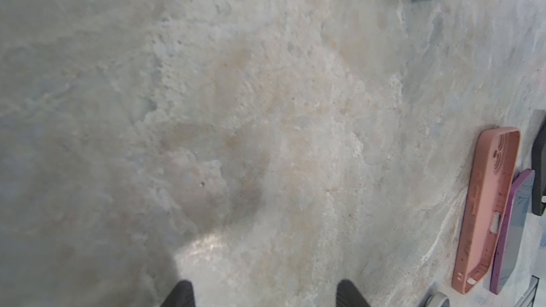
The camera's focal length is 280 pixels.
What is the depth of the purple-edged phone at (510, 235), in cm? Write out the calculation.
Real span ≈ 15.3 cm
Edge pixels: (496, 293), (527, 170)
Span in pixels = √((527 − 496)² + (293 − 170)²) = 127 px
Distance from the camera = focal length × real span / span in pixels = 280 × 15.3 / 127 = 33.7 cm
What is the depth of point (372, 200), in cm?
16.6
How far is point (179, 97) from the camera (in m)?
0.090
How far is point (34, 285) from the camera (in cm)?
7.6
